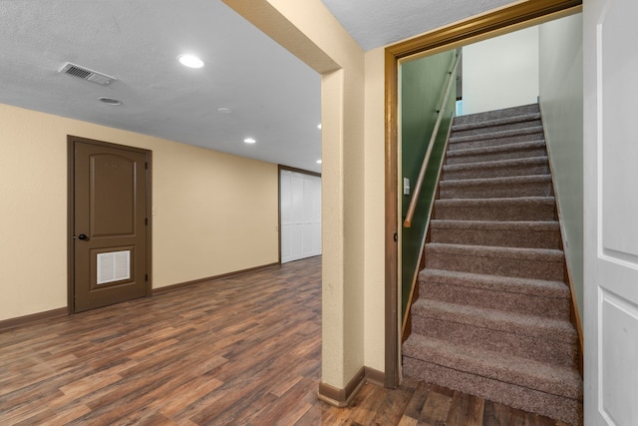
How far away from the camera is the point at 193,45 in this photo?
77.7 inches

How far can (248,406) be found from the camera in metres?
1.78

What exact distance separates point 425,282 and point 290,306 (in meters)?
1.94

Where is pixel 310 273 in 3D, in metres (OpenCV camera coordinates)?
(-0.17, 1.20, 5.79)

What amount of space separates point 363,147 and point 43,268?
3822 mm

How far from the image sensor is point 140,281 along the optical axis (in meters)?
4.19

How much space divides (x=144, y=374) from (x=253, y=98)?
8.23 ft

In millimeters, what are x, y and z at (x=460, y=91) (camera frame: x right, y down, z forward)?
(3398, -2930, 7090)

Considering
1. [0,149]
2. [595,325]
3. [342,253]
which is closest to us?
[595,325]

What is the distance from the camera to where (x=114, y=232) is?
3926 millimetres

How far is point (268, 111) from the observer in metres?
3.25

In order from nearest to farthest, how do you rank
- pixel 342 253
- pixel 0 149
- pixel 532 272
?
pixel 342 253
pixel 532 272
pixel 0 149

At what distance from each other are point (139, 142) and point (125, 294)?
83.8 inches

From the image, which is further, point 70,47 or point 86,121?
point 86,121

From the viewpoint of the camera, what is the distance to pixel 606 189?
106cm

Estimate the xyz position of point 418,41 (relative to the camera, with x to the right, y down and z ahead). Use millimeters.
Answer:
(603, -1043, 1790)

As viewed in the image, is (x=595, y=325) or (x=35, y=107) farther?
(x=35, y=107)

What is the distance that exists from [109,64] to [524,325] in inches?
134

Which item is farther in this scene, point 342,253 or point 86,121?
point 86,121

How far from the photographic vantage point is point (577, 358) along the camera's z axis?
168 cm

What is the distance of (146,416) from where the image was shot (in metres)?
1.70

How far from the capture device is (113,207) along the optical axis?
12.8 feet

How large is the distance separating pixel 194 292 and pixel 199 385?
2.67 meters
